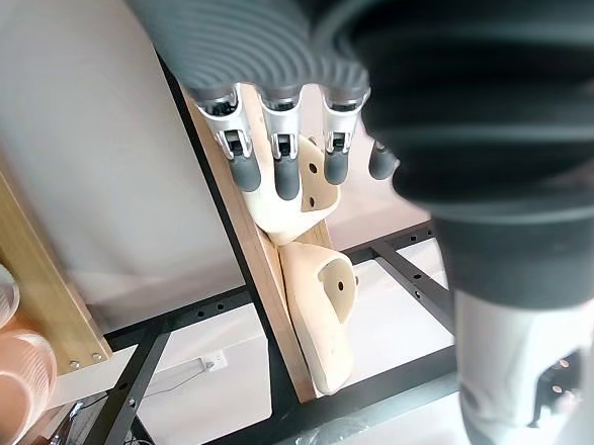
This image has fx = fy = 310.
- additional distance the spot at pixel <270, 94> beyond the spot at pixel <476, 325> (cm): 3.1
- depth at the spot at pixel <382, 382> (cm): 22.7
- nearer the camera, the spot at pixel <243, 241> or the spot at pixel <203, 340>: spot at pixel <243, 241>
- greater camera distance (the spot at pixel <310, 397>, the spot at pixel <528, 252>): spot at pixel <310, 397>
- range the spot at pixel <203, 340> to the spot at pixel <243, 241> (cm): 41.0
